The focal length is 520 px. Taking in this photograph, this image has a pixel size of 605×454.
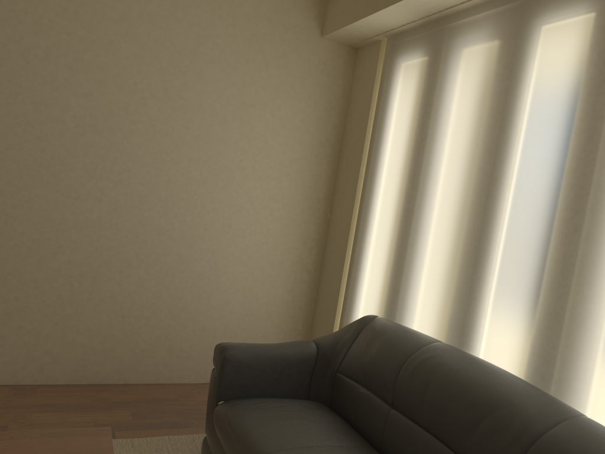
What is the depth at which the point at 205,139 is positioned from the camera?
11.7 feet

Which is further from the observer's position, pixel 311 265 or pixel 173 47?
pixel 311 265

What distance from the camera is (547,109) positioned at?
224 cm

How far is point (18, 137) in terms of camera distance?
3125 millimetres

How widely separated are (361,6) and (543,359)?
2.33 m

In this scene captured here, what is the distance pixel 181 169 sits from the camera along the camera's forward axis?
11.6 ft

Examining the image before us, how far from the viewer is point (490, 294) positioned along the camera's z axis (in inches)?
95.2

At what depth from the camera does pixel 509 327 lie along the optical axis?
7.53 feet

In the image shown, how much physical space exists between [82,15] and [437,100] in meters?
2.18

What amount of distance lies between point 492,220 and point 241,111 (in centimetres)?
193

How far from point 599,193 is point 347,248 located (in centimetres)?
194

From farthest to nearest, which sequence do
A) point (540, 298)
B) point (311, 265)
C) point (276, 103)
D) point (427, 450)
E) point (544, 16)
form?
point (311, 265) → point (276, 103) → point (544, 16) → point (540, 298) → point (427, 450)

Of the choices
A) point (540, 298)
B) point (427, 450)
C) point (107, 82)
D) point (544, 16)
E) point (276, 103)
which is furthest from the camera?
point (276, 103)

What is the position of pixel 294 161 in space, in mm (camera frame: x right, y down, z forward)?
(-59, -480, 3849)

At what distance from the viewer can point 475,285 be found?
2.51 m

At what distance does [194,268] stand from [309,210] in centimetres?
96

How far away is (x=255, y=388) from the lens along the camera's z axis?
2.69 m

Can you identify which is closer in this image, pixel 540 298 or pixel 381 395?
pixel 540 298

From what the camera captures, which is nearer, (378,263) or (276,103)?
(378,263)

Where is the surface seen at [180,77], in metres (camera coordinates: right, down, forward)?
(-0.80, -0.99, 3.45)

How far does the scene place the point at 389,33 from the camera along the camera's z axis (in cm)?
344

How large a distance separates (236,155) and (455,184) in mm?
1596

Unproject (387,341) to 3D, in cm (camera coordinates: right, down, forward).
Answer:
(41, 55, 251)
